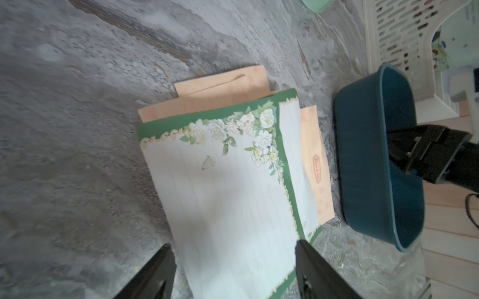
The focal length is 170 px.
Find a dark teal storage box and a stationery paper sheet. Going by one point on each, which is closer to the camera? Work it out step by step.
Dark teal storage box: at (381, 194), depth: about 20.8 cm
Stationery paper sheet: at (222, 165), depth: about 13.8 cm
Depths: 13.8 < 20.8
Closer: stationery paper sheet
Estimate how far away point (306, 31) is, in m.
0.24
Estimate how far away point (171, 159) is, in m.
0.12
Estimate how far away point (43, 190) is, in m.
0.10
